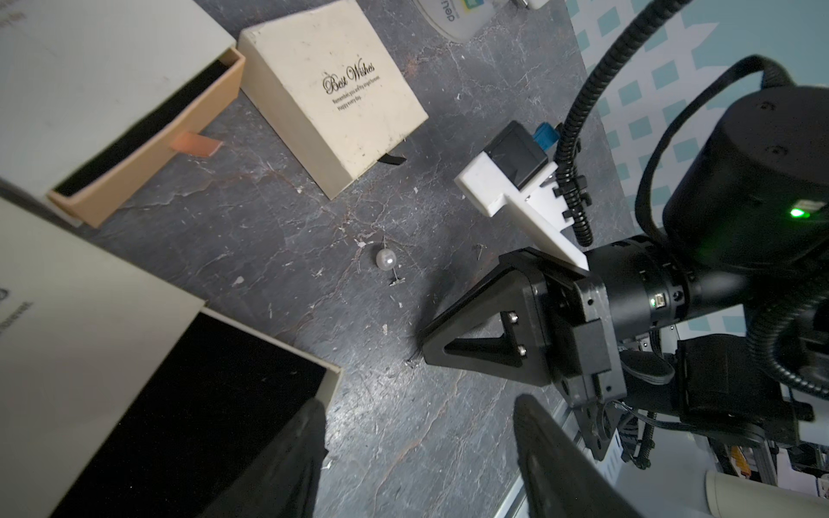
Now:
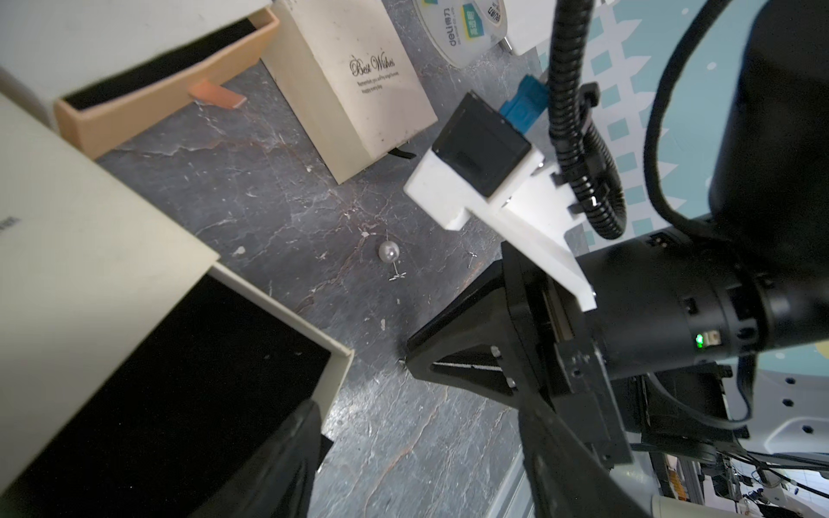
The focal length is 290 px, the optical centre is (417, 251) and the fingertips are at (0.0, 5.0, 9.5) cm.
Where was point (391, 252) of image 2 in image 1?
[389, 259]
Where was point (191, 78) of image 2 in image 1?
[166, 138]
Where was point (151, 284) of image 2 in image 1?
[146, 338]
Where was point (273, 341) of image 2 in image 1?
[270, 365]
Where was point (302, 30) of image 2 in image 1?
[269, 61]
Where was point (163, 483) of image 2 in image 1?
[181, 491]
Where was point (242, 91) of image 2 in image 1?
[227, 128]
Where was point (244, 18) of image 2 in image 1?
[211, 63]
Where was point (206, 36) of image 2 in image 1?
[175, 94]
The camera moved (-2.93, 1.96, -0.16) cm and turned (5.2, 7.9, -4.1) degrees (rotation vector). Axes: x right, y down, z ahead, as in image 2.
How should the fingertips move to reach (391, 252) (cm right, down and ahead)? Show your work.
In image 1: (389, 259)
Lens distortion: small
Corrected for the turn = (389, 259) rotated by (-5.2, -7.9, 4.1) degrees = (346, 282)
Shift in x = 346 − 391 = -45 px
Pixels from centre = 346 − 417 = -71 px
Depth = (focal length × move right − pixels from centre × move ahead) ÷ shift = (290 × (-2.93) − (-71) × (-0.16)) ÷ (-45) = (-849.7 − 11.36) ÷ (-45) = -861.06 ÷ (-45) = 19.1 cm
Right of the camera = (x − centre x) × depth ÷ focal length = (391 − 417) × 19.1 ÷ 290 = -1.7 cm
Down from the camera = (y − centre y) × depth ÷ focal length = (252 − 251) × 19.1 ÷ 290 = 0.1 cm
Offset = (right, down, depth) − fingertips = (-1.7, 0.1, 19.1) − (0.0, 5.0, 9.5) = (-1.7, -4.9, 9.6) cm
Would closing now pinch that exact spot? no
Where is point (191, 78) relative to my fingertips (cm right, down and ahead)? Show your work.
In image 1: (166, 138)
Lens distortion: small
Corrected for the turn = (166, 138) rotated by (-5.2, -7.9, 4.1) degrees = (107, 133)
Shift in x = 107 − 191 = -84 px
Pixels from centre = 107 − 417 = -310 px
Depth = (focal length × move right − pixels from centre × move ahead) ÷ shift = (290 × (-2.93) − (-310) × (-0.16)) ÷ (-84) = (-849.7 − 49.6) ÷ (-84) = -899.3 ÷ (-84) = 10.7 cm
Right of the camera ≈ -8.4 cm
Down from the camera ≈ -6.0 cm
Offset = (right, down, depth) − fingertips = (-8.4, -6.0, 10.7) − (0.0, 5.0, 9.5) = (-8.4, -11.0, 1.2) cm
Would closing now pinch that exact spot? no
